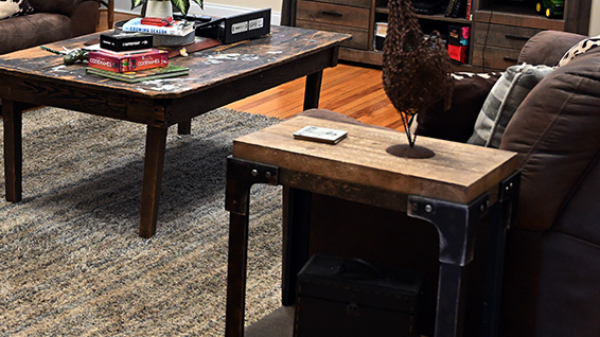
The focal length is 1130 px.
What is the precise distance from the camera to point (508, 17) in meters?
6.51

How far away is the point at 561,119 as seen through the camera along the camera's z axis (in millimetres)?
2554

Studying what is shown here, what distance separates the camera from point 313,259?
2.72 meters

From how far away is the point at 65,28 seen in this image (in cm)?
542

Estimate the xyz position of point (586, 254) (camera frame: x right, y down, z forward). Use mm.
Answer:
(633, 190, 2637)

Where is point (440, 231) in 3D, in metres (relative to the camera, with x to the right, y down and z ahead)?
(0.28, 0.12, 2.33)

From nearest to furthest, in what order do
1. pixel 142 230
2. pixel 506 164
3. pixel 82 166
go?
pixel 506 164 < pixel 142 230 < pixel 82 166

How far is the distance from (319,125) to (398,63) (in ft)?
1.01

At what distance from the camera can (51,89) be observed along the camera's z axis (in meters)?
3.89

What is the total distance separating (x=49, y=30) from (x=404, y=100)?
3.21 metres

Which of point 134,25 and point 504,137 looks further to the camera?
point 134,25

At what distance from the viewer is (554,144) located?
2570 mm

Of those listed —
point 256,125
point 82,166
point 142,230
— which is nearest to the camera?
point 142,230

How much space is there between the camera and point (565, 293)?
2682 millimetres

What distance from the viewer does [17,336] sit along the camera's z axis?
3079 mm

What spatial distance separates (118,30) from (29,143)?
2.74ft

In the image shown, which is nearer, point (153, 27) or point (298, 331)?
point (298, 331)

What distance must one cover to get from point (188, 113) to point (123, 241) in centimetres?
49

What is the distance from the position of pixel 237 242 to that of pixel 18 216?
63.4 inches

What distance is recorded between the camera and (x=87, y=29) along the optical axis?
18.3ft

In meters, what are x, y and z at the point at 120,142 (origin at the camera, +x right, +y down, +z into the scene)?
(-0.79, -0.11, 4.97)

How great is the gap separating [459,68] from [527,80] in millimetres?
3719

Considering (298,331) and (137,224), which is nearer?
(298,331)
